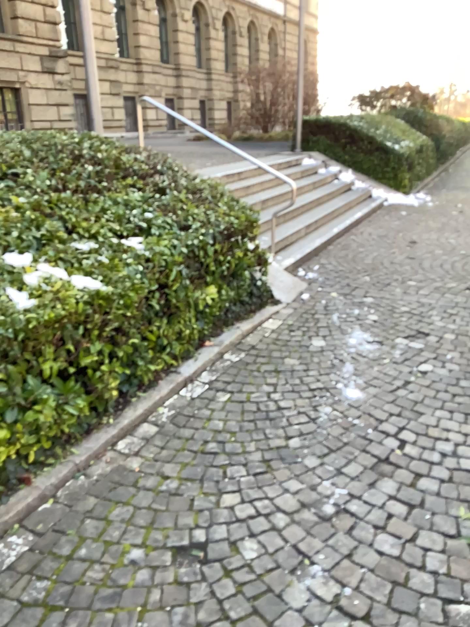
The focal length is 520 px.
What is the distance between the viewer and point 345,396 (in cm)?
322

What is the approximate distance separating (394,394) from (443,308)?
1739mm

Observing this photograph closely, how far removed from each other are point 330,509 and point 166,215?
2.43 m

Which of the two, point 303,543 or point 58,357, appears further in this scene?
point 58,357

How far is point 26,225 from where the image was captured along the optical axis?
2.97 m

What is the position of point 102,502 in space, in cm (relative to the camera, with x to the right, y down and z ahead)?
(-59, 89, 234)

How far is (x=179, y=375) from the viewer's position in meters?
3.47

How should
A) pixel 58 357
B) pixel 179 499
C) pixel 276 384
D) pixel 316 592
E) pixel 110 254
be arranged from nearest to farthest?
pixel 316 592
pixel 179 499
pixel 58 357
pixel 110 254
pixel 276 384

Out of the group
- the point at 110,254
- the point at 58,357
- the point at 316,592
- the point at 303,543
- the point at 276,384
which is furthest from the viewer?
the point at 276,384

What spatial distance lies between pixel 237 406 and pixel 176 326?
72 centimetres

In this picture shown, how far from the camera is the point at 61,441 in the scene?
2568mm

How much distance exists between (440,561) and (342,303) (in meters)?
3.02

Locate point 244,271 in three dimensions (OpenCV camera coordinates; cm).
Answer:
(9, -29, 434)

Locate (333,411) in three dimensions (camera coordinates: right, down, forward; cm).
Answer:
(59, 62, 305)

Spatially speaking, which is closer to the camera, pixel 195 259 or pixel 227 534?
pixel 227 534

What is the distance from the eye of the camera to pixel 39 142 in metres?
4.09

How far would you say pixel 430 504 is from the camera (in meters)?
2.29

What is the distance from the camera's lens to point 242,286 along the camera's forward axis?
14.2 feet

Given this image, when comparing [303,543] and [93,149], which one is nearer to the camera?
[303,543]

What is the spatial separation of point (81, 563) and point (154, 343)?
1467 mm

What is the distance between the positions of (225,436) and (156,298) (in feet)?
3.23

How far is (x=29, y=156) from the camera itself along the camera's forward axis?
3727mm

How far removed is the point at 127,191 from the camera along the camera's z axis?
3.88 metres
